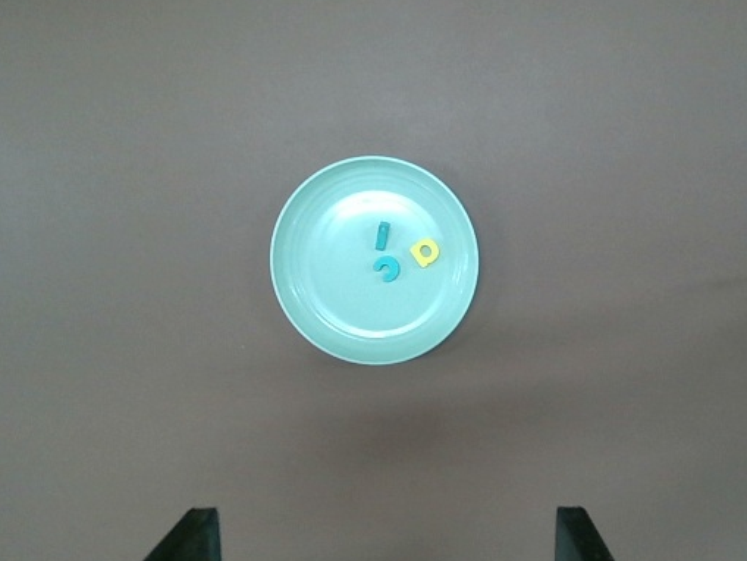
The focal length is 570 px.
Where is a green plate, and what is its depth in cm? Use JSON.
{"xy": [313, 307], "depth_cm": 55.9}
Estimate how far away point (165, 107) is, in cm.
54.3
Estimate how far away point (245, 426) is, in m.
0.590
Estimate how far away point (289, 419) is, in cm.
58.9
